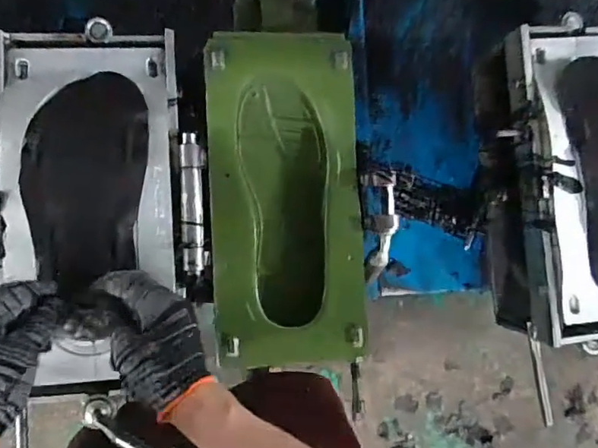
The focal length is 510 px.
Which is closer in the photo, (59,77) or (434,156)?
(59,77)

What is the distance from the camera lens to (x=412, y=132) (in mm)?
799

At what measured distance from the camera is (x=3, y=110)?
52.4 centimetres

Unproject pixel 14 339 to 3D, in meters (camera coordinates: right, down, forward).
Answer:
(-0.253, 0.102, 0.450)

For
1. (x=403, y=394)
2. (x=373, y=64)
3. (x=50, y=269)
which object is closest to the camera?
(x=50, y=269)

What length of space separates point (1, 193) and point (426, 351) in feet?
4.34

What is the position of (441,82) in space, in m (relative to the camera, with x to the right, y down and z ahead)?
(0.224, -0.224, 0.798)

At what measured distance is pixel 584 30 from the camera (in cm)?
67.7

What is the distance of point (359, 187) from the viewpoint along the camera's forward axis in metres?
0.59

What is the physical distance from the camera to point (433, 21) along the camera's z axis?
0.79 m

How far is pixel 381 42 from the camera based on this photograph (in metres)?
0.79

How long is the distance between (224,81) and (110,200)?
6.97 inches

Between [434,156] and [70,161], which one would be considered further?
[434,156]

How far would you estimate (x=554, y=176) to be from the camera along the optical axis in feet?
2.04

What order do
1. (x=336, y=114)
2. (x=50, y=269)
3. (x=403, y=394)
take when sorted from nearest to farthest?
(x=50, y=269) → (x=336, y=114) → (x=403, y=394)

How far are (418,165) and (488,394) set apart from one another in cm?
108.9

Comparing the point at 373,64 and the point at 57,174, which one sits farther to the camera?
the point at 373,64

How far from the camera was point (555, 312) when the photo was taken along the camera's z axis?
2.062ft

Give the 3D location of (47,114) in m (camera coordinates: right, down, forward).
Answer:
(-0.264, -0.116, 0.522)

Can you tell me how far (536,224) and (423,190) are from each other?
0.623 feet

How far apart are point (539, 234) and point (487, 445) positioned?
1204 mm

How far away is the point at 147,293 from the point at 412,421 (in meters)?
1.30

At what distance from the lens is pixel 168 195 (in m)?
0.54
